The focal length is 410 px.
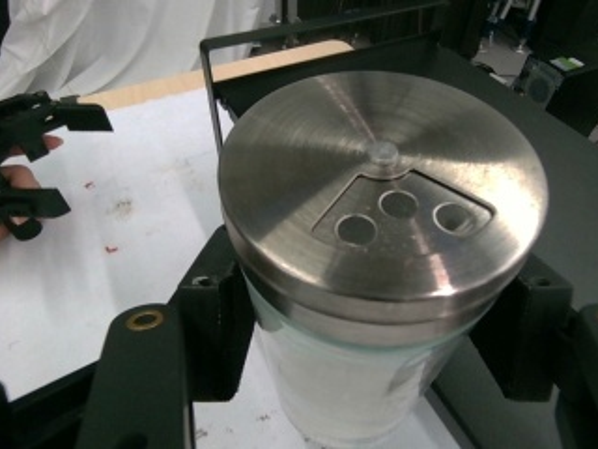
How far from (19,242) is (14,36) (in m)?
1.482

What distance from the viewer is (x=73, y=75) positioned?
158.9 cm

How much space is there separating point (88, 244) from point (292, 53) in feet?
1.471

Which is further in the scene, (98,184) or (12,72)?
(12,72)

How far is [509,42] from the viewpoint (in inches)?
86.92

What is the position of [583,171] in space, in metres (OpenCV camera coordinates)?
(0.177, -0.033, 0.243)

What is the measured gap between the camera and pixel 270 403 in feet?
0.963

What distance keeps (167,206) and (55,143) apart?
0.365 ft

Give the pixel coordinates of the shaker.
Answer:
(384, 232)

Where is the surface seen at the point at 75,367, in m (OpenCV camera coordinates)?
(-0.166, 0.107, 0.310)

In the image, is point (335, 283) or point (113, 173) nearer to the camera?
point (335, 283)

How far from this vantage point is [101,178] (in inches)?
17.49

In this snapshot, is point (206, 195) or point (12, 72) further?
point (12, 72)

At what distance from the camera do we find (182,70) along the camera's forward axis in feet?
5.449

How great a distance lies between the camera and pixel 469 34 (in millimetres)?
1955

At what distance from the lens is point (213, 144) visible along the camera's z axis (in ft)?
1.593

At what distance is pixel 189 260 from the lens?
374 mm

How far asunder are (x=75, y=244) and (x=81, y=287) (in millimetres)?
52
